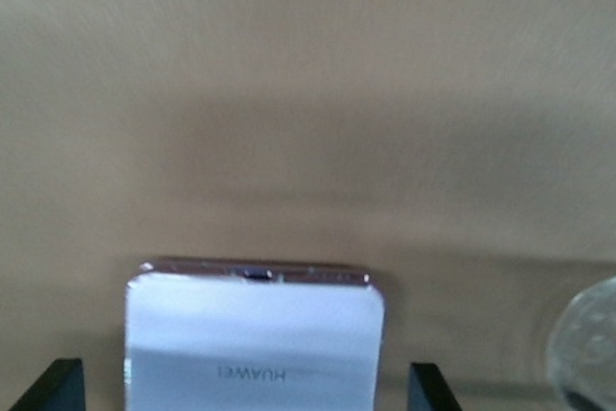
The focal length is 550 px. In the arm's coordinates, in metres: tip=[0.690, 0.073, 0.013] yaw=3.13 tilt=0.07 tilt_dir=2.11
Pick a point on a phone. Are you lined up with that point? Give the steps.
Phone: at (251, 364)
Where the gripper would land: (252, 370)
Offset right in the picture ≈ 0.000 m
Offset up in the picture ≈ 0.002 m
Picture right, in the arm's axes = (cos(yaw), sin(yaw)) = (cos(3.13), sin(3.13)) = (-1.000, 0.012)
Picture up, in the arm's axes = (-sin(yaw), cos(yaw)) = (-0.012, -1.000)
Move = offset right * picture right + offset up * picture up = 0.000 * (-1.000, 0.012) + 0.002 * (-0.012, -1.000) = (0.000, -0.002) m
New position = tip + move = (0.690, 0.073) + (0.000, -0.002) = (0.690, 0.071) m
Distance to move = sqrt(0.000^2 + (-0.002)^2) = 0.002 m
Lined up (within 0.02 m)? 0.002 < 0.02, so yes
